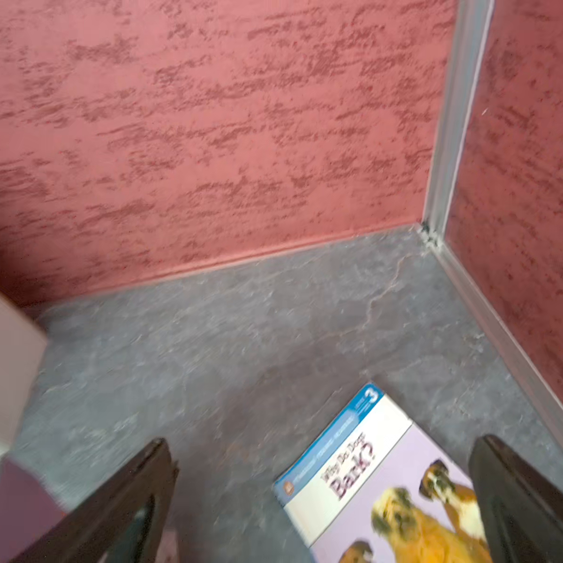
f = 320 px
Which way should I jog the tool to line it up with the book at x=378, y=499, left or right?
right
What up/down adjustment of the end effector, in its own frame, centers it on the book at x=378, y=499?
237 millimeters down
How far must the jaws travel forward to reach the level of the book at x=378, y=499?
about 126 millimeters
